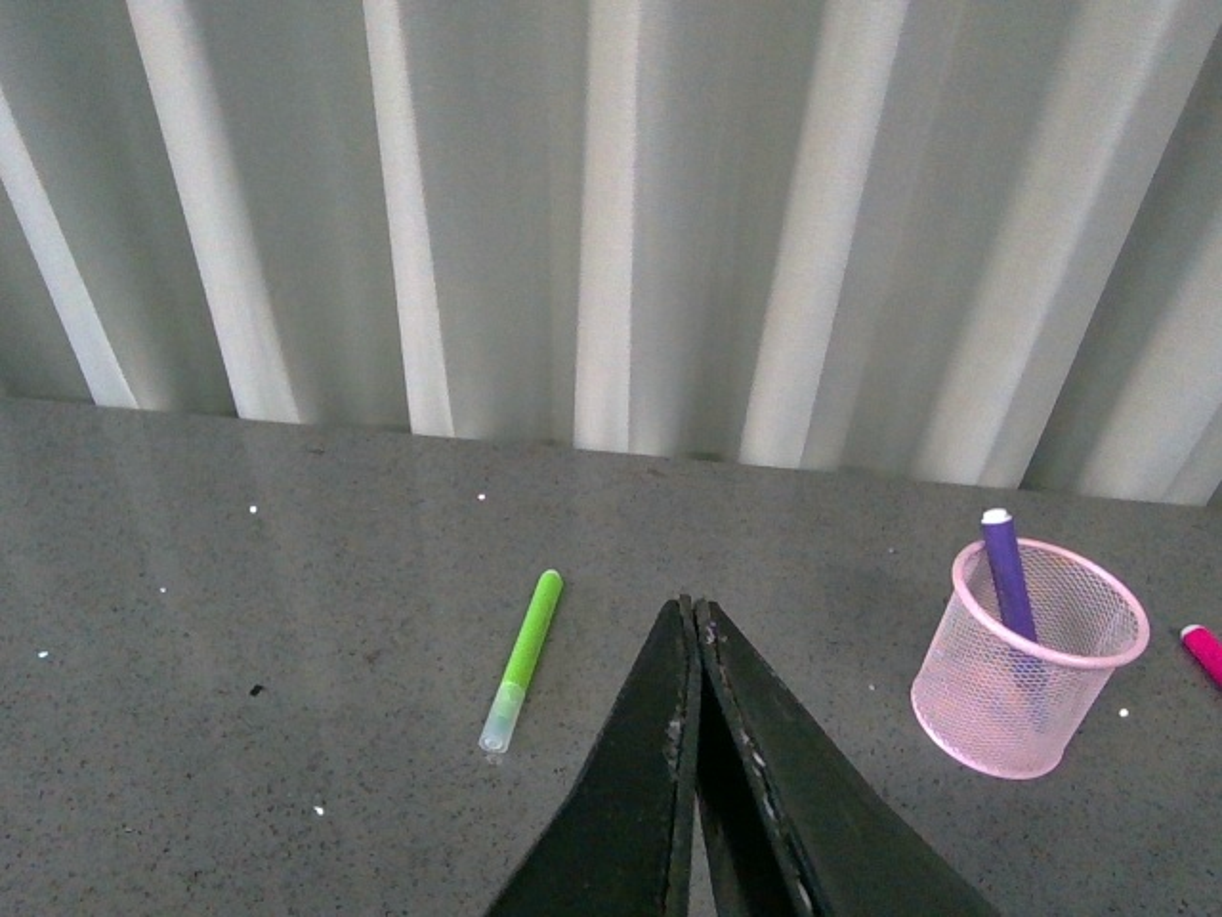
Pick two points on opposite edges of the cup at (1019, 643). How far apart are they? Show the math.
Actual size ≈ 12.6 cm
Opposite edges: (942, 748), (1084, 558)
Size in pixels = √((1084 − 942)² + (748 − 558)²) = 237 px
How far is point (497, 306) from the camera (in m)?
0.617
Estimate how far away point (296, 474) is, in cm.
60.7
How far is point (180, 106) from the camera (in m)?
0.517
